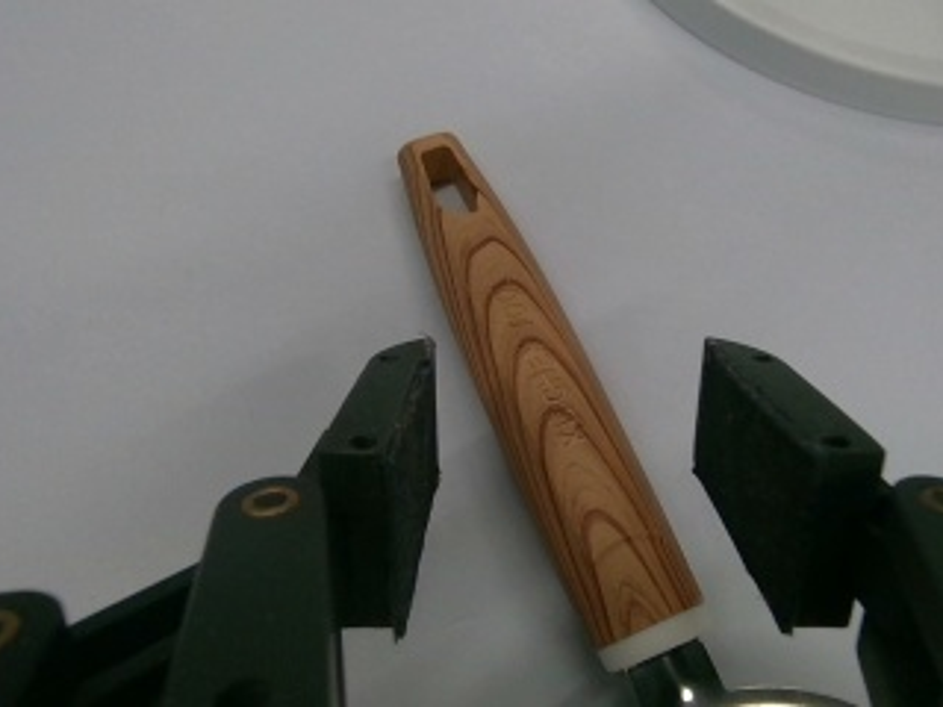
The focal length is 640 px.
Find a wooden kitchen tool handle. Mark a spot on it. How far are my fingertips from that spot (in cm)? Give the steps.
Where the fingertips would meet: pixel (555, 396), depth ≈ 11.4 cm
Wooden kitchen tool handle: pixel (629, 581), depth ≈ 10.1 cm
Forward = object depth − fingertip depth = 10.1 − 11.4 = -1.3 cm
Right of the fingertips ≈ 1.1 cm
Down from the fingertips ≈ 2.9 cm
Straight-line distance = √(forward² + right² + down²) = √((-1.3)² + 1.1² + 2.9²) = 3.4 cm
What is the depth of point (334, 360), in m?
0.140
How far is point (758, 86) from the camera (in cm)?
17.7
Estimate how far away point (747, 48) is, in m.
0.179
